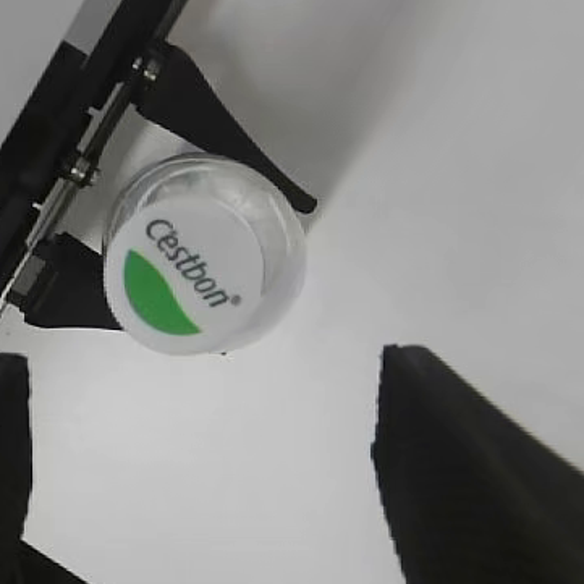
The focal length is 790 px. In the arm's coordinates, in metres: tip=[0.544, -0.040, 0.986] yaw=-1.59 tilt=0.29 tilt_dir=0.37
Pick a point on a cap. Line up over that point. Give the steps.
Cap: at (196, 277)
Where the gripper would land: (216, 360)
Offset right in the picture ≈ -0.004 m
Offset up in the picture ≈ 0.015 m
Picture right, in the arm's axes = (cos(yaw), sin(yaw)) = (cos(-1.59), sin(-1.59)) = (-0.019, -1.000)
Picture up, in the arm's axes = (-sin(yaw), cos(yaw)) = (1.000, -0.019)
Move = offset right × picture right + offset up × picture up = -0.004 × (-0.019, -1.000) + 0.015 × (1.000, -0.019) = (0.015, 0.004) m
New position = tip + move = (0.544, -0.040) + (0.015, 0.004) = (0.559, -0.036) m
Distance to move = √(0.015² + 0.004²) = 0.016 m
Lined up already (within 0.02 m)? 0.016 < 0.02, so yes
